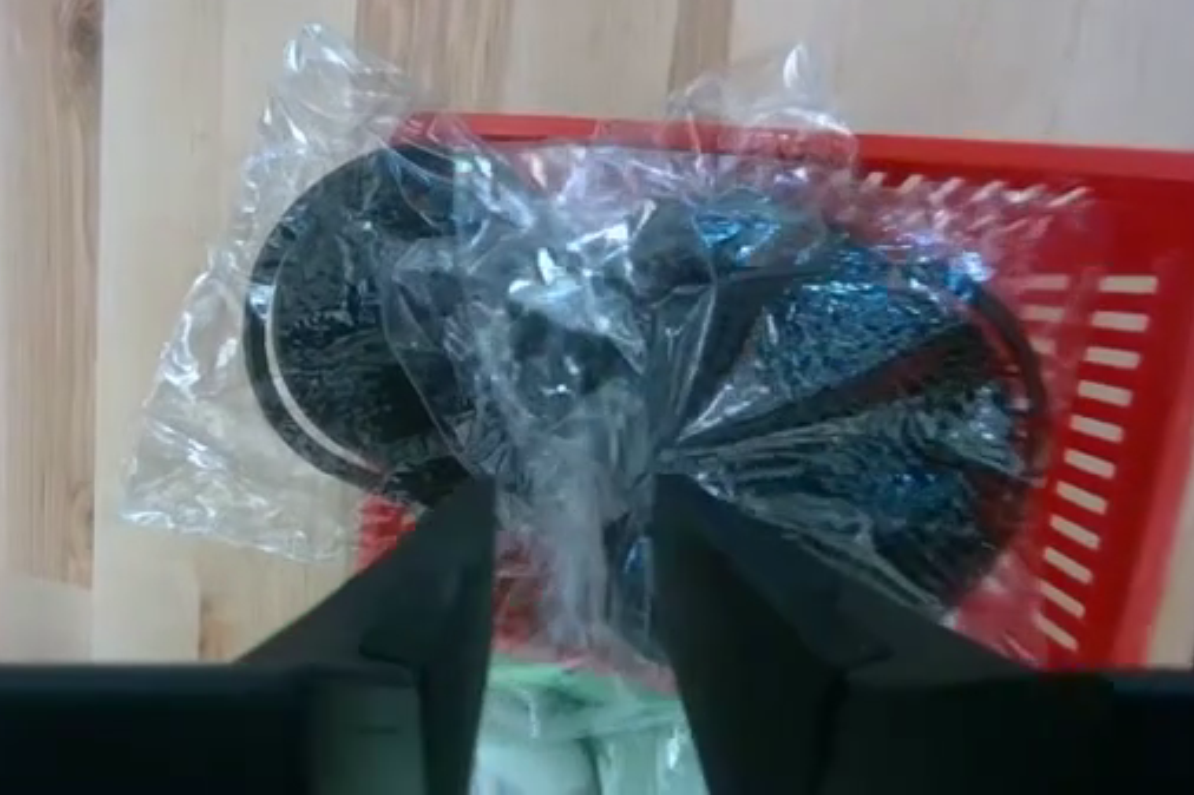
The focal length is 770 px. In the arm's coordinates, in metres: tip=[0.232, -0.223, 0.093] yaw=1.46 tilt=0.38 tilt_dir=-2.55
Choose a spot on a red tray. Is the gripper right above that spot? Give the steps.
Red tray: pixel (1147, 300)
Spot straight below the gripper: (603, 486)
Offset right in the picture ≈ 0.095 m
Offset up in the picture ≈ 0.031 m
Picture right, in the arm's axes = (cos(yaw), sin(yaw)) = (cos(1.46), sin(1.46)) = (0.111, 0.994)
Picture up, in the arm's axes = (-sin(yaw), cos(yaw)) = (-0.994, 0.111)
Move = offset right × picture right + offset up × picture up = 0.095 × (0.111, 0.994) + 0.031 × (-0.994, 0.111) = (-0.020, 0.098) m
Target = tip + move = (0.232, -0.223) + (-0.020, 0.098) = (0.212, -0.125) m
Distance to move = √((-0.020)² + 0.098²) = 0.100 m
Lined up (within 0.02 m)? 0.100 ≥ 0.02, so no
